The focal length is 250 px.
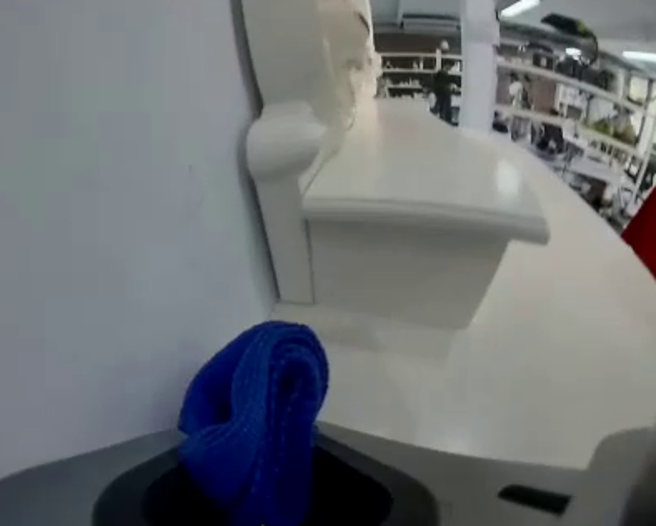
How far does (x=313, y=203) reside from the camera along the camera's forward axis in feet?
0.45

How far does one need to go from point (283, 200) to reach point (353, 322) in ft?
0.31

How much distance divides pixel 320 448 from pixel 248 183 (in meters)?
0.13

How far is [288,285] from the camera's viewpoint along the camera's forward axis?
0.17 m

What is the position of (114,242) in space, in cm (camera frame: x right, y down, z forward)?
(-6.4, -0.9, 5.9)

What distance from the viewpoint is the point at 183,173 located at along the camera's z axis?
0.278 ft

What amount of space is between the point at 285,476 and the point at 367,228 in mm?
123

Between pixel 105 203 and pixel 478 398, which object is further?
pixel 478 398

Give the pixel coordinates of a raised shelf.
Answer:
(427, 197)

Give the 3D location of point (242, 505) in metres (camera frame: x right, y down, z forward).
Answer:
(-0.023, 0.078, 0.056)

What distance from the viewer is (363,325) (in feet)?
0.57

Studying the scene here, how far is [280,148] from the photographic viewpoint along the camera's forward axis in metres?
0.13

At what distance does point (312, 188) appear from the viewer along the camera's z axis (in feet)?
0.47

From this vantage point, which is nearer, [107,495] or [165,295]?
[107,495]

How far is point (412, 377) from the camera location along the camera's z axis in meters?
0.15

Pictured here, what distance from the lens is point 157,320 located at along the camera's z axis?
0.08 m

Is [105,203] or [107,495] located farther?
[105,203]

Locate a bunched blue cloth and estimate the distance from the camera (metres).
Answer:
[263, 416], 0.064 metres

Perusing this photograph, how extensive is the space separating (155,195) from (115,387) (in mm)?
69
